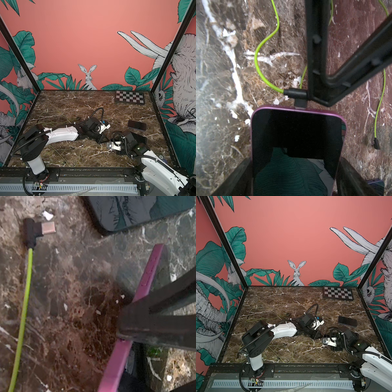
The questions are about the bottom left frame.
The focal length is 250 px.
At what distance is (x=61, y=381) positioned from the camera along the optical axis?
16.6cm

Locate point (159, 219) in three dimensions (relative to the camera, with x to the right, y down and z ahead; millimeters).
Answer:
(64, -69, 267)

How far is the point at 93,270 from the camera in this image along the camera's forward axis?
20.4 centimetres

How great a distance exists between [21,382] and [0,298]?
0.159 feet

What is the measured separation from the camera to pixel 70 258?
0.641ft

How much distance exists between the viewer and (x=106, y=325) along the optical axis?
0.197m

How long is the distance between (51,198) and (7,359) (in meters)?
0.111

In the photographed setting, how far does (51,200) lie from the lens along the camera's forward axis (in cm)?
19.9

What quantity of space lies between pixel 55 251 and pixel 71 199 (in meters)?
0.046

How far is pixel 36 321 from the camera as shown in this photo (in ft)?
0.551

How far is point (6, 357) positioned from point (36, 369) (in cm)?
1.9

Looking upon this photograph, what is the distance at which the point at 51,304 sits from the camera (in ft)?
0.581

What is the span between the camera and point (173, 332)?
9.6 centimetres

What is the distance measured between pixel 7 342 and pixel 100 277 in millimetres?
84

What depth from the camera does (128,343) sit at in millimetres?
109

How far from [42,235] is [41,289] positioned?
32mm

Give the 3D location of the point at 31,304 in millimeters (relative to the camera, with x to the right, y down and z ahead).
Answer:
(-41, 7, 169)

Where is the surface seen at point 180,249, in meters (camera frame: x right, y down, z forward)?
(0.091, -0.044, 0.278)
